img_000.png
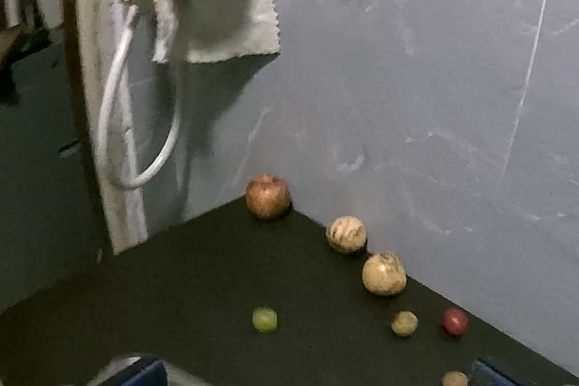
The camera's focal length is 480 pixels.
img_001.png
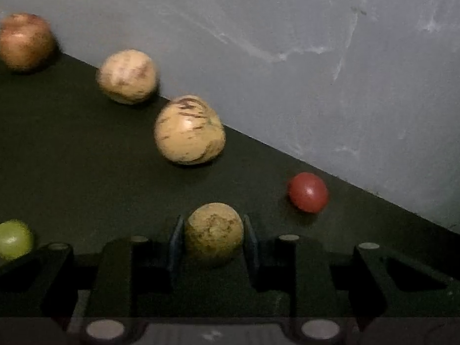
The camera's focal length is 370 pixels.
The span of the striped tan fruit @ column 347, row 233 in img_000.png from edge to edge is 5.2 cm.
